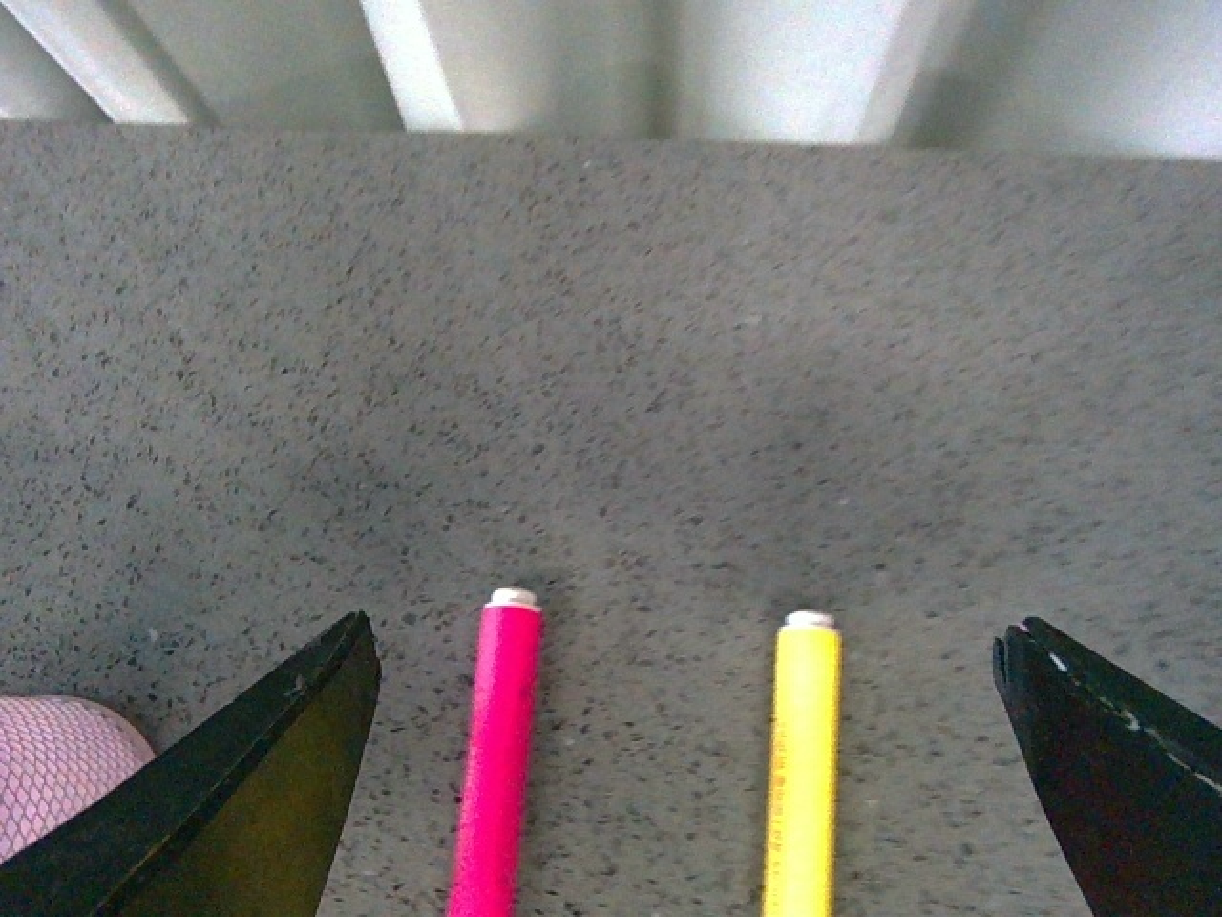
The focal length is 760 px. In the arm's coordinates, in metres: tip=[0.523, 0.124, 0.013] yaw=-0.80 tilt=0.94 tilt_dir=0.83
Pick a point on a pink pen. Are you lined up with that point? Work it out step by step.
Pink pen: at (510, 629)
Spot straight below the gripper: (670, 722)
Offset right in the picture ≈ -0.041 m
Offset up in the picture ≈ 0.022 m
Picture right, in the arm's axes = (cos(yaw), sin(yaw)) = (cos(-0.80), sin(-0.80)) = (0.697, -0.717)
Picture up, in the arm's axes = (-sin(yaw), cos(yaw)) = (0.717, 0.697)
Move = offset right × picture right + offset up × picture up = -0.041 × (0.697, -0.717) + 0.022 × (0.717, 0.697) = (-0.013, 0.045) m
Goal = tip + move = (0.523, 0.124) + (-0.013, 0.045) = (0.510, 0.169) m
Length of the move = √((-0.013)² + 0.045²) = 0.047 m
Lined up (within 0.02 m)? 0.047 ≥ 0.02, so no
